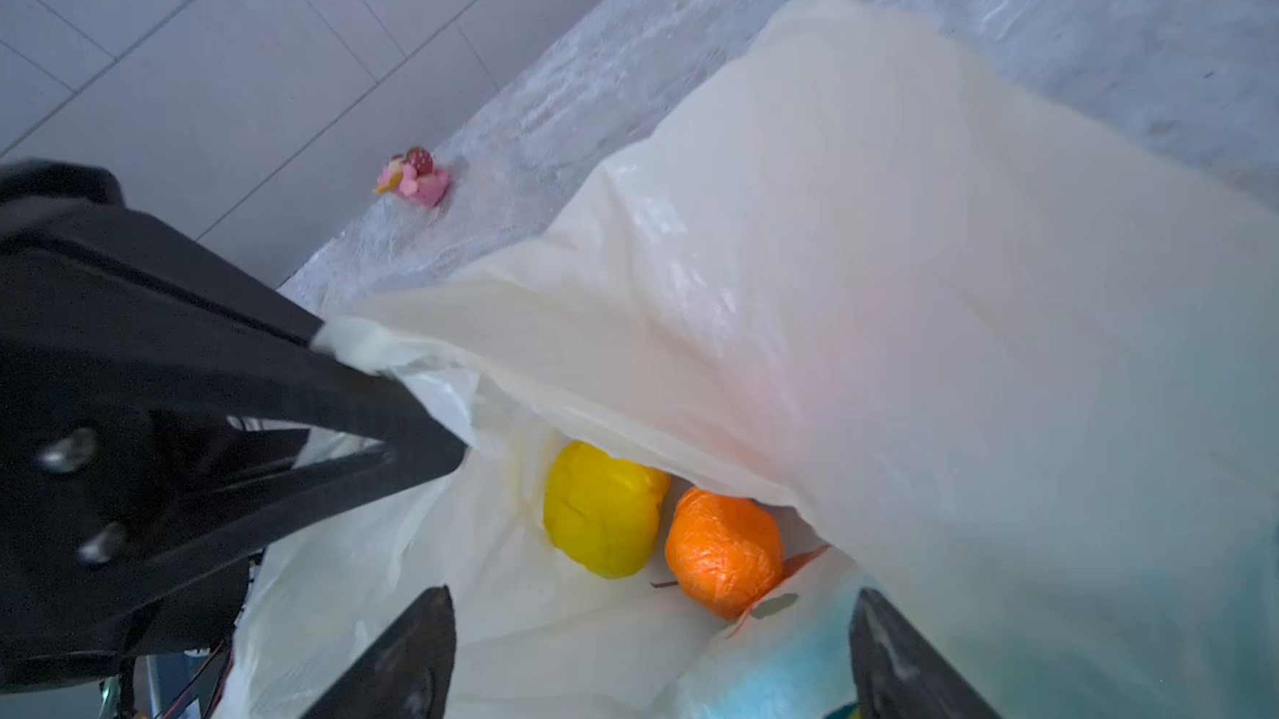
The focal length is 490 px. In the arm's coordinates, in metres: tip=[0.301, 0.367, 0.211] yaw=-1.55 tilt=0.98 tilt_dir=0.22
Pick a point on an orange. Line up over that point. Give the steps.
Orange: pixel (723, 553)
Going straight down, the gripper lands at: (741, 608)
Gap right in the picture ≈ -0.006 m
Gap up in the picture ≈ 0.020 m
Picture right, in the arm's axes = (cos(yaw), sin(yaw)) = (cos(-1.55), sin(-1.55)) = (0.021, -1.000)
Picture up, in the arm's axes = (-sin(yaw), cos(yaw)) = (1.000, 0.021)
Move = gap right × picture right + gap up × picture up = -0.006 × (0.021, -1.000) + 0.020 × (1.000, 0.021) = (0.020, 0.006) m
Goal = tip + move = (0.301, 0.367) + (0.020, 0.006) = (0.321, 0.373) m
Length of the move = √(0.020² + 0.006²) = 0.021 m
Lined up to begin with (within 0.02 m)? 0.021 ≥ 0.02, so no
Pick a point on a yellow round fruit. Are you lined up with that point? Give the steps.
Yellow round fruit: pixel (601, 520)
Going straight down, the gripper lands at: (741, 608)
Gap right in the picture ≈ -0.062 m
Gap up in the picture ≈ 0.036 m
Picture right, in the arm's axes = (cos(yaw), sin(yaw)) = (cos(-1.55), sin(-1.55)) = (0.021, -1.000)
Picture up, in the arm's axes = (-sin(yaw), cos(yaw)) = (1.000, 0.021)
Move = gap right × picture right + gap up × picture up = -0.062 × (0.021, -1.000) + 0.036 × (1.000, 0.021) = (0.035, 0.063) m
Goal = tip + move = (0.301, 0.367) + (0.035, 0.063) = (0.336, 0.430) m
Length of the move = √(0.035² + 0.063²) = 0.072 m
Lined up (within 0.02 m)? 0.072 ≥ 0.02, so no
